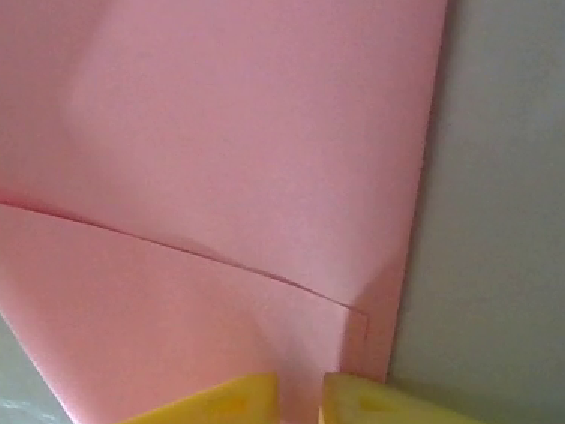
Give the depth of the spot at (186, 171) relative to the camera.
a) 0.026 m b) 0.094 m c) 0.061 m d) 0.040 m
Answer:
b
Give the 3D distance separating the spot at (186, 171) and the spot at (465, 188).
a) 0.086 m b) 0.043 m c) 0.171 m
Answer:
b
Please report the distance between the lens and the spot at (333, 349).
a) 0.090 m b) 0.047 m c) 0.174 m d) 0.024 m
Answer:
a
